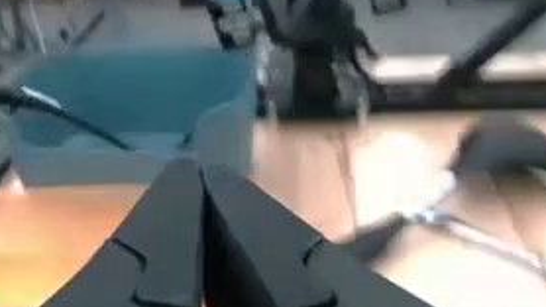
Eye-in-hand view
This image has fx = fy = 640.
How far is the spot at pixel (275, 284) from where the picture was taken? Tell me briefly. Somewhere near 67 millimetres.
What's the range from the camera to the spot at pixel (334, 248)? Tell me briefly. About 74 millimetres from the camera.
Check whether the distance from the camera to the spot at pixel (478, 93) is below 600 millimetres. True or false? false
What's the distance to the spot at pixel (99, 75) from the camera position? Tell me briefly. 746 millimetres from the camera.
The spot at pixel (138, 89) is further than the spot at pixel (409, 248) by how much? Tell me briefly. 146 millimetres behind.
what is distance of the spot at pixel (107, 56) to the camera
Tell me briefly. The spot at pixel (107, 56) sits about 736 millimetres away.
What is the Euclidean distance between the spot at pixel (99, 75) and the spot at pixel (138, 89)? Tell me briefly. 51 millimetres or so.
